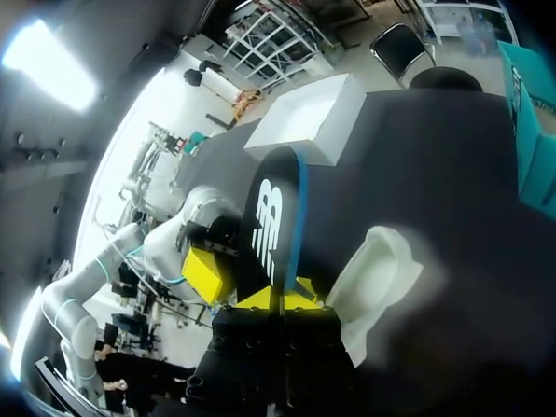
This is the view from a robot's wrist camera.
Find the depth of the spot at <204, 210>. I need it in cm. Roughly is fine. Leave out the unit.
Answer: 27
Find the depth of the spot at <188, 355>. I need it in cm. Roughly is fine. Leave out the unit.
Answer: 189
Find the depth of the spot at <427, 110>. I need it in cm. Roughly is fine. Leave out the unit.
Answer: 32
Find the depth of the spot at <152, 75>. I need it in cm. Roughly is fine. Leave out the unit.
Answer: 314
Find the depth of the spot at <326, 75>. I need it in cm. Roughly is fine. Leave out the unit.
Answer: 253
